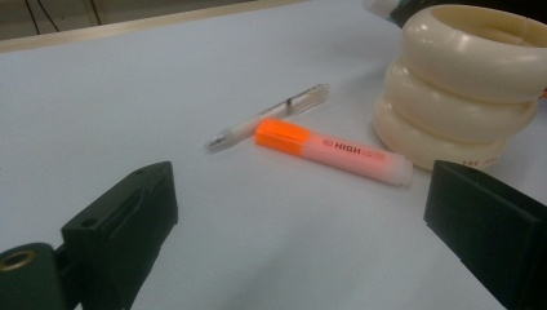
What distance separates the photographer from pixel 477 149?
0.633ft

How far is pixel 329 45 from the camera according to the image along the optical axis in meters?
0.383

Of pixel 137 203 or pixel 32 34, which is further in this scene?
pixel 32 34

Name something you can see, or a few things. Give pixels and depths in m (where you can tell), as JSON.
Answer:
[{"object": "clear pen", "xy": [268, 113]}, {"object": "pot", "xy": [457, 83], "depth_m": 0.170}, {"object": "orange highlighter", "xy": [332, 151], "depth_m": 0.211}]

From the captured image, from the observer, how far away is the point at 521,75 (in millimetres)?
155

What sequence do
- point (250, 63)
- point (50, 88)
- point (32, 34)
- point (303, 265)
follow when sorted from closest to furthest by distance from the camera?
point (303, 265)
point (50, 88)
point (250, 63)
point (32, 34)

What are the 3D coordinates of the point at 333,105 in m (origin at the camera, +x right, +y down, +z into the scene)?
(0.060, -0.050, 0.279)

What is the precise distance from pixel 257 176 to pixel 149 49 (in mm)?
234

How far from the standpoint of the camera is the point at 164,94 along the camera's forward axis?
27.0 cm

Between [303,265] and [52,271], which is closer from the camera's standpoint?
[52,271]

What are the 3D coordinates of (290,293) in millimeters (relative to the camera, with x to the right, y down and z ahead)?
(9, 74, 150)

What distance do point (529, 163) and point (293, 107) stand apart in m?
0.208

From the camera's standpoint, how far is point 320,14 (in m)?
0.468

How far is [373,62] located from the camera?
357 millimetres

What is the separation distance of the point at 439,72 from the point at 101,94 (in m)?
0.280

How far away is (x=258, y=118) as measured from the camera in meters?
0.238

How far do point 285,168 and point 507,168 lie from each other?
187 mm

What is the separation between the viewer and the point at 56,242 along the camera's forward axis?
16.0 cm
